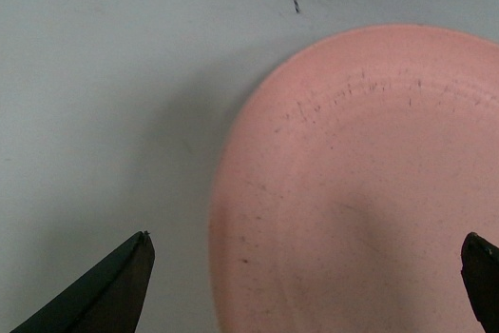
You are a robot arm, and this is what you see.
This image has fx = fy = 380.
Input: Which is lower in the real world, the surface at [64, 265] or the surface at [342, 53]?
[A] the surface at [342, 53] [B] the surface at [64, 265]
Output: B
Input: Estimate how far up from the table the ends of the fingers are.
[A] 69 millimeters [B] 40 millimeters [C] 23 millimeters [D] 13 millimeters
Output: A
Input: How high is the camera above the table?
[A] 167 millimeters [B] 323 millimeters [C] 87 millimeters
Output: A
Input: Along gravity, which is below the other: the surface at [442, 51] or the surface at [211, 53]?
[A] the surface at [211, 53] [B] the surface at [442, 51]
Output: A
